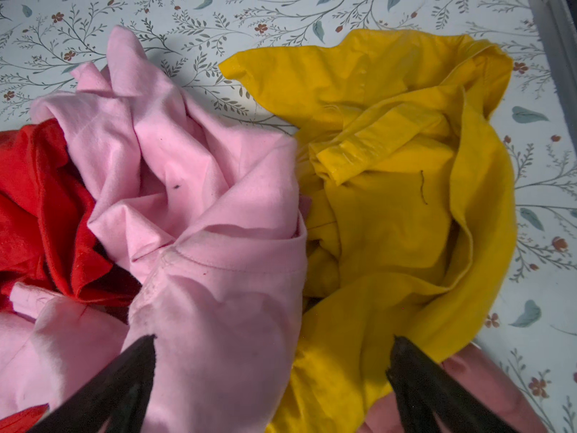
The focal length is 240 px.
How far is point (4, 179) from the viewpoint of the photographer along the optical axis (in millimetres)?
184

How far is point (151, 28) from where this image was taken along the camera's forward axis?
0.999 ft

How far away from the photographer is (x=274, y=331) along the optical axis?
4.90 inches

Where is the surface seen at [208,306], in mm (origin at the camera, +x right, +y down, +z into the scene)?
(-41, 43, 123)

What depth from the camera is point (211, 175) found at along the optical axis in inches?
7.13

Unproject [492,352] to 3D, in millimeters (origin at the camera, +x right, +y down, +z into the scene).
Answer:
(160, 100, 205)

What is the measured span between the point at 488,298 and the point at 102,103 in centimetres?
30.2

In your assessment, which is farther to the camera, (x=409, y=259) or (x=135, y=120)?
(x=135, y=120)

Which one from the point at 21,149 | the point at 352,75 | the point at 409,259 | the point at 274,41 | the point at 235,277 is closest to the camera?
the point at 235,277

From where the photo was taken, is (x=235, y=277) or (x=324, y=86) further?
(x=324, y=86)

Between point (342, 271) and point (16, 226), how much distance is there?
10.50 inches

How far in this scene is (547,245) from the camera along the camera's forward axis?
22.2 centimetres

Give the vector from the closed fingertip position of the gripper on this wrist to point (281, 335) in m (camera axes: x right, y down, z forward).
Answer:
(0.003, 0.008, 0.030)

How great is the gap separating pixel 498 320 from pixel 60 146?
13.97 inches

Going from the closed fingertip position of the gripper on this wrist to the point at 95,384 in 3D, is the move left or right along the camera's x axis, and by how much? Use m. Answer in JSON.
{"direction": "left", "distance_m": 0.048}

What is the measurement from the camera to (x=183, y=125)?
0.21 meters

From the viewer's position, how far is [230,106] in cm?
27.1

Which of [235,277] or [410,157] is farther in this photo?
[410,157]

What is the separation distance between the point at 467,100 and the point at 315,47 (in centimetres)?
16.6

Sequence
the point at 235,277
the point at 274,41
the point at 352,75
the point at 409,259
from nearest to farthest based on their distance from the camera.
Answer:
1. the point at 235,277
2. the point at 409,259
3. the point at 352,75
4. the point at 274,41

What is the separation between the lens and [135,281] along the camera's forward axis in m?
0.20

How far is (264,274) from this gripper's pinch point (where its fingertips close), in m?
0.04

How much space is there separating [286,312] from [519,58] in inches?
13.57

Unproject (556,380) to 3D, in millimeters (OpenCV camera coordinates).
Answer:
(201, 115, 199)

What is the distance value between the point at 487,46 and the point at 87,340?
37.7 centimetres

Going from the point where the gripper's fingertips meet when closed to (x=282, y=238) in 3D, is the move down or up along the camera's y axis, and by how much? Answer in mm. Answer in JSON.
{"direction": "up", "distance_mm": 37}

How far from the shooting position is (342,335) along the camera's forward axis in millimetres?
138
